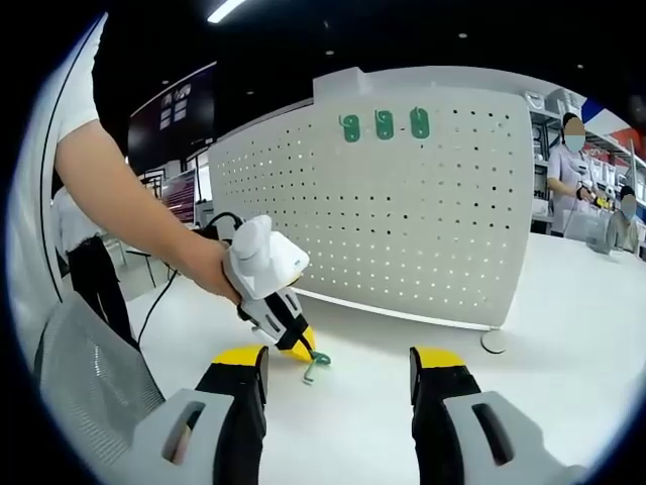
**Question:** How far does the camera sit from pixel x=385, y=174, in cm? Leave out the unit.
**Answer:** 29.3

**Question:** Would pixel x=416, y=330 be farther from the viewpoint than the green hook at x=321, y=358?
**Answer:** yes

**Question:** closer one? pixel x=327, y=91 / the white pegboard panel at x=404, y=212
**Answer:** white pegboard panel at x=404, y=212

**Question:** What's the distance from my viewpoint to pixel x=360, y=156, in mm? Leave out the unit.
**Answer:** 300

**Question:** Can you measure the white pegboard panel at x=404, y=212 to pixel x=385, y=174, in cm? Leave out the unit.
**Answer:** 6.3

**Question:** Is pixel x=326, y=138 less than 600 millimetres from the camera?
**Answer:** yes

